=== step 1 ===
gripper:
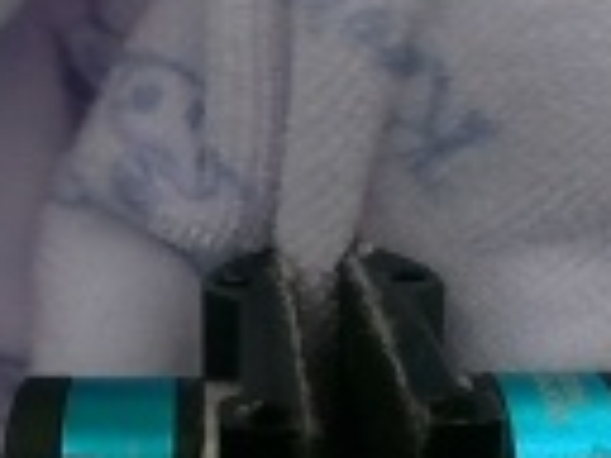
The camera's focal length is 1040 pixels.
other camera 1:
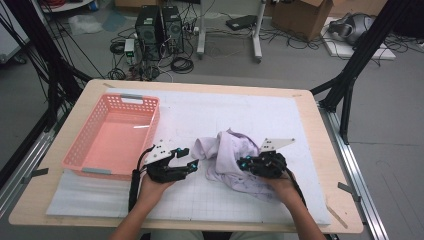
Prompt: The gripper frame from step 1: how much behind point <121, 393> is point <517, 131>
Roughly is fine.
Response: 2 centimetres

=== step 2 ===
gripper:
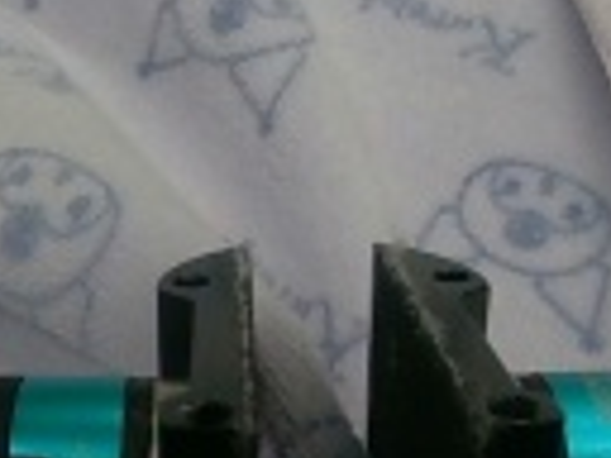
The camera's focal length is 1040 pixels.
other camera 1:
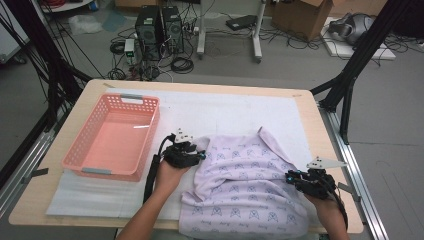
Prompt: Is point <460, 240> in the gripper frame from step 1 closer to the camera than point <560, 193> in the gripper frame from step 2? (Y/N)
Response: Y

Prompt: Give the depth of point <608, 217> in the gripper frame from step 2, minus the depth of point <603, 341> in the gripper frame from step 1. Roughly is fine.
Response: 3 centimetres

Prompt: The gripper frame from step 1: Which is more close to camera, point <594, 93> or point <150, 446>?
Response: point <150, 446>

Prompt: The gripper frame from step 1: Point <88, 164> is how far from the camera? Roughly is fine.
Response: 12 centimetres

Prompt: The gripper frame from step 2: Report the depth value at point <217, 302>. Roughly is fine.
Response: 9 centimetres

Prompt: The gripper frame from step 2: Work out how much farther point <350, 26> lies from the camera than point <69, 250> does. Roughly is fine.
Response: 4 centimetres

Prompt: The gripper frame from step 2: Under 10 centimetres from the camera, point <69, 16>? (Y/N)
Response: N

